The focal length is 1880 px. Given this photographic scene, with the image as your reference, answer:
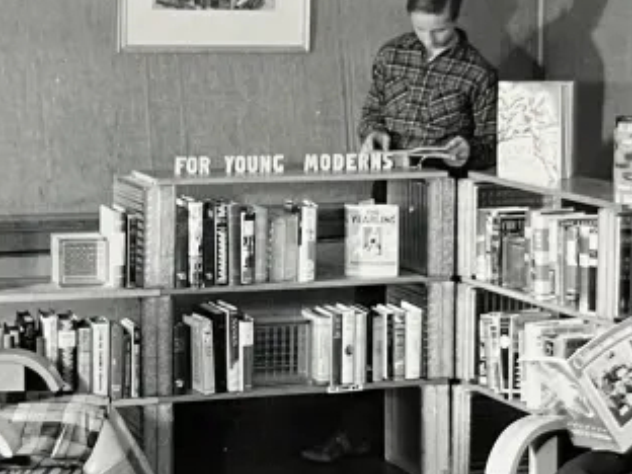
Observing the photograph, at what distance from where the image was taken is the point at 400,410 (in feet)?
24.6

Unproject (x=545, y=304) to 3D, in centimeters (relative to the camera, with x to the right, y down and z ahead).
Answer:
(81, 24, 662)

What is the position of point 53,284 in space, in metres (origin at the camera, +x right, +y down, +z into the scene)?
(-0.96, 0.17, 6.90)

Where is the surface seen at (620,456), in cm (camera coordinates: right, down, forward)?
(82, 59, 502)

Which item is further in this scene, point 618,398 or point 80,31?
point 80,31

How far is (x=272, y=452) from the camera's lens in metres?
7.68

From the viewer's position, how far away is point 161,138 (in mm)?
7839

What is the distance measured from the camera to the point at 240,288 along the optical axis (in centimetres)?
698

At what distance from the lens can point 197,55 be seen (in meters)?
7.87

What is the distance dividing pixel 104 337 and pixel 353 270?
101 centimetres

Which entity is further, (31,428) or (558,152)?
(558,152)

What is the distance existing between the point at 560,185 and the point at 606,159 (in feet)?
3.82

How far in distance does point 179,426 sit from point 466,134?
1.66 m

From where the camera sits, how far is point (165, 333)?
688cm

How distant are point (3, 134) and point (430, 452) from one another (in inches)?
84.0

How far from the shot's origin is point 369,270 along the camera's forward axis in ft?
23.6

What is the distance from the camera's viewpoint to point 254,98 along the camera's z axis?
7.97 m

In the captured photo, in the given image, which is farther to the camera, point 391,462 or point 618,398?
point 391,462

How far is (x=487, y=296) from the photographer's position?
24.1 feet

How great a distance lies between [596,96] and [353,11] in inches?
43.4

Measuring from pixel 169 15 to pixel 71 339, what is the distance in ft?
5.22
